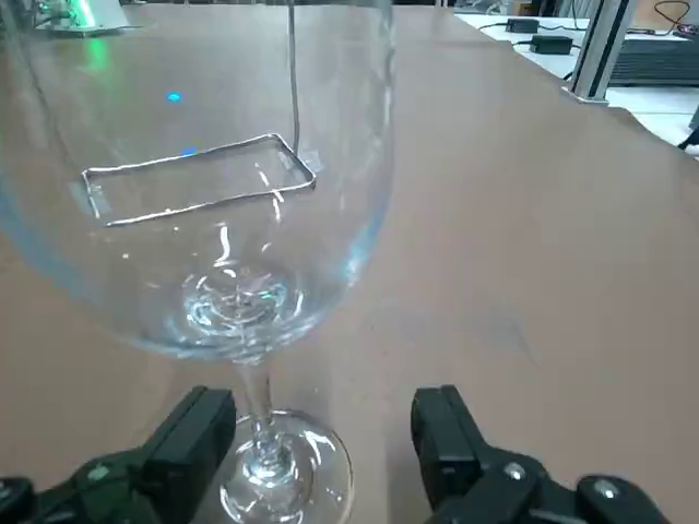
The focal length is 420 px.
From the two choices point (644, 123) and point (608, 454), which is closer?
point (608, 454)

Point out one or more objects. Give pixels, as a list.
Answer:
- goblet cup holder (208,204)

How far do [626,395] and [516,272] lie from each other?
10.6cm

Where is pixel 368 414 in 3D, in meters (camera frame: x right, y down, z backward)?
(0.008, 0.071, -0.203)

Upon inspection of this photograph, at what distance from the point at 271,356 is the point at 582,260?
23.5 centimetres

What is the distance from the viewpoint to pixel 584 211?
0.37 meters

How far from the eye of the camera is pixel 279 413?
0.661ft

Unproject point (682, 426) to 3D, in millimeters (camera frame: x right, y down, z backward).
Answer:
(158, 77, -202)

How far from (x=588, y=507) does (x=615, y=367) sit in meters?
0.17

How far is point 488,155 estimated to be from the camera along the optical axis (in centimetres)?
46.6

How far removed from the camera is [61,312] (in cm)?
25.1

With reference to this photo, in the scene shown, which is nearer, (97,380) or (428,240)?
(97,380)

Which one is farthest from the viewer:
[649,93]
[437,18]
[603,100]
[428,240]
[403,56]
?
[437,18]

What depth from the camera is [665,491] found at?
0.18 metres

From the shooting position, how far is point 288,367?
0.735 ft

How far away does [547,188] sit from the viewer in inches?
15.92

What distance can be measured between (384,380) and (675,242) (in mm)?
277

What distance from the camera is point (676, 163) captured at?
1.515 ft
